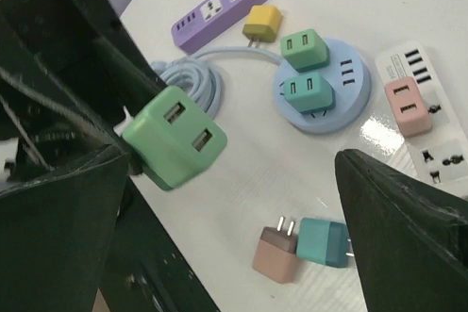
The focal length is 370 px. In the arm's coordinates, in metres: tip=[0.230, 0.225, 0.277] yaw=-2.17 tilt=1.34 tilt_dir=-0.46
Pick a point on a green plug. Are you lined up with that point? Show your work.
Green plug: at (305, 49)
Going straight down, the gripper lands at: (376, 221)
Error right in the image ≈ -0.032 m
Error up in the image ≈ 0.165 m
Image right, in the arm's axes = (cos(yaw), sin(yaw)) = (cos(-2.17), sin(-2.17)) = (-0.564, -0.826)
Image up, in the arm's axes = (-sin(yaw), cos(yaw)) = (0.826, -0.564)
Move = error right × image right + error up × image up = -0.032 × (-0.564, -0.826) + 0.165 × (0.826, -0.564) = (0.154, -0.067) m
New position = tip + move = (0.230, 0.225) + (0.154, -0.067) = (0.384, 0.158) m
Length of the move = √(0.154² + (-0.067)²) = 0.168 m
Lined up (within 0.02 m)? 0.168 ≥ 0.02, so no
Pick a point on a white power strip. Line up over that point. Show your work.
White power strip: at (444, 162)
Going straight down, the gripper lands at: (376, 221)
Error right in the image ≈ 0.070 m
Error up in the image ≈ 0.042 m
Image right, in the arm's axes = (cos(yaw), sin(yaw)) = (cos(-2.17), sin(-2.17)) = (-0.564, -0.826)
Image up, in the arm's axes = (-sin(yaw), cos(yaw)) = (0.826, -0.564)
Move = error right × image right + error up × image up = 0.070 × (-0.564, -0.826) + 0.042 × (0.826, -0.564) = (-0.005, -0.082) m
New position = tip + move = (0.230, 0.225) + (-0.005, -0.082) = (0.225, 0.143) m
Length of the move = √((-0.005)² + (-0.082)²) = 0.082 m
Lined up before moving (within 0.02 m)? 0.082 ≥ 0.02, so no
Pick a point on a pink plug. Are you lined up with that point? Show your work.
Pink plug: at (413, 120)
Going straight down, the gripper lands at: (376, 221)
Error right in the image ≈ 0.055 m
Error up in the image ≈ 0.068 m
Image right, in the arm's axes = (cos(yaw), sin(yaw)) = (cos(-2.17), sin(-2.17)) = (-0.564, -0.826)
Image up, in the arm's axes = (-sin(yaw), cos(yaw)) = (0.826, -0.564)
Move = error right × image right + error up × image up = 0.055 × (-0.564, -0.826) + 0.068 × (0.826, -0.564) = (0.025, -0.084) m
New position = tip + move = (0.230, 0.225) + (0.025, -0.084) = (0.255, 0.141) m
Length of the move = √(0.025² + (-0.084)²) = 0.088 m
Lined up (within 0.02 m)? 0.088 ≥ 0.02, so no
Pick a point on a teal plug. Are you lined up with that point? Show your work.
Teal plug: at (309, 92)
Going straight down, the gripper lands at: (376, 221)
Error right in the image ≈ -0.032 m
Error up in the image ≈ 0.115 m
Image right, in the arm's axes = (cos(yaw), sin(yaw)) = (cos(-2.17), sin(-2.17)) = (-0.564, -0.826)
Image up, in the arm's axes = (-sin(yaw), cos(yaw)) = (0.826, -0.564)
Move = error right × image right + error up × image up = -0.032 × (-0.564, -0.826) + 0.115 × (0.826, -0.564) = (0.113, -0.038) m
New position = tip + move = (0.230, 0.225) + (0.113, -0.038) = (0.343, 0.187) m
Length of the move = √(0.113² + (-0.038)²) = 0.119 m
Lined up (within 0.02 m)? 0.119 ≥ 0.02, so no
